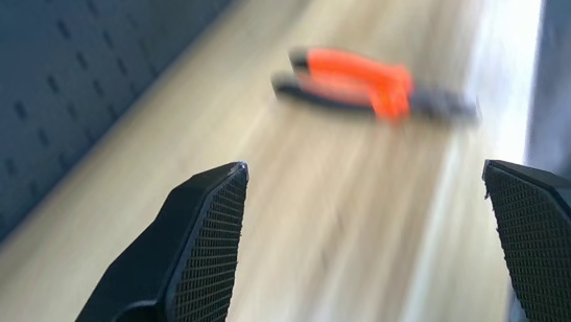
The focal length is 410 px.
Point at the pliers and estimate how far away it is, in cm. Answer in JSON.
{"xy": [332, 77], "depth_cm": 34.3}
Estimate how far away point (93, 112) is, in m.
0.280
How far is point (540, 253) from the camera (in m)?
0.078
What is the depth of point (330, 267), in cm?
24.6
